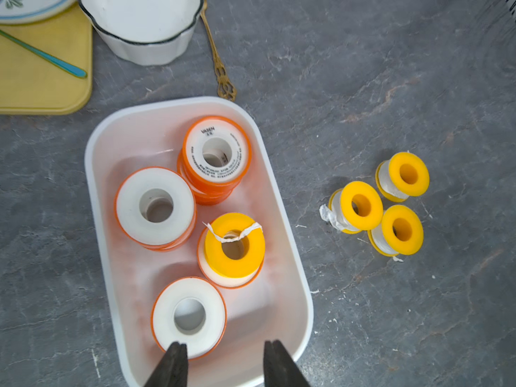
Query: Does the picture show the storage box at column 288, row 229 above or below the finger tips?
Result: In the picture, the storage box at column 288, row 229 is above the finger tips.
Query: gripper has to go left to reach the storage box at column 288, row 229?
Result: No.
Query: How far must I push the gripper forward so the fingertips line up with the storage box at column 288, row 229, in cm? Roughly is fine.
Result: Around 13 centimetres to go.
